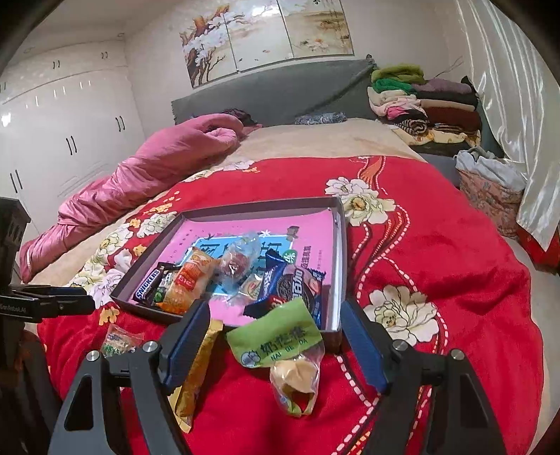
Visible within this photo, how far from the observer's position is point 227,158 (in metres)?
0.950

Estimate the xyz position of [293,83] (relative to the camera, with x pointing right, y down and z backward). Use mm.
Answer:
(130, -1367, -1717)

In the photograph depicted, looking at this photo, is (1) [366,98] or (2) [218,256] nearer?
(2) [218,256]

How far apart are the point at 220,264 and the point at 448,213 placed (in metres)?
0.333

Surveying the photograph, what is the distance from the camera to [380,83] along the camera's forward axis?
127.2 cm

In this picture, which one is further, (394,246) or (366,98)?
(366,98)

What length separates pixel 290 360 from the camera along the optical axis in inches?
5.35

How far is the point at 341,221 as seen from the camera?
287mm

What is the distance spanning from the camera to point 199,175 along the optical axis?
729 millimetres

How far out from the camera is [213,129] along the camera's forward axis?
1.211m

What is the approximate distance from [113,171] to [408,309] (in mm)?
2927

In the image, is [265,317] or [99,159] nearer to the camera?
[265,317]

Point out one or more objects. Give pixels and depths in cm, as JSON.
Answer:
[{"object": "green-labelled pouch", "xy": [279, 342], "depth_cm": 14.9}, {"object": "flat yellow packet", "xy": [198, 368], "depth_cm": 14.5}]

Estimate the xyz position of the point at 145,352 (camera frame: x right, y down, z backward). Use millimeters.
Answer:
(-52, 47, -61)

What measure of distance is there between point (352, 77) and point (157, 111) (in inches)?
92.52

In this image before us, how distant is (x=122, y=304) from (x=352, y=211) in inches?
14.35

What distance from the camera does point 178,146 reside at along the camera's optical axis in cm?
76.6

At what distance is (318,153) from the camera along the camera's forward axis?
2.386 ft
